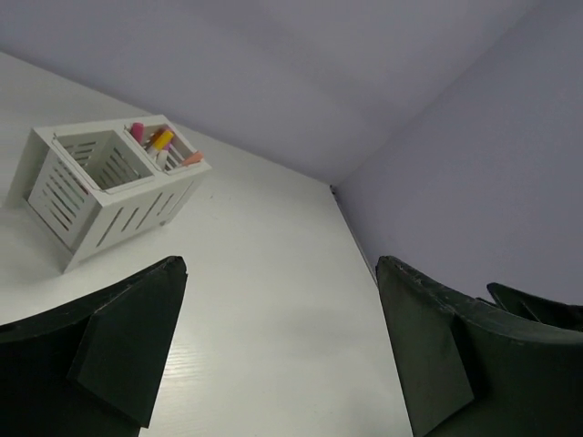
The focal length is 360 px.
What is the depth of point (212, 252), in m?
0.59
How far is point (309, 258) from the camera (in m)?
0.78
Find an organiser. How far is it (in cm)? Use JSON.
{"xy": [89, 184], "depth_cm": 35.3}
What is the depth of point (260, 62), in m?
0.71
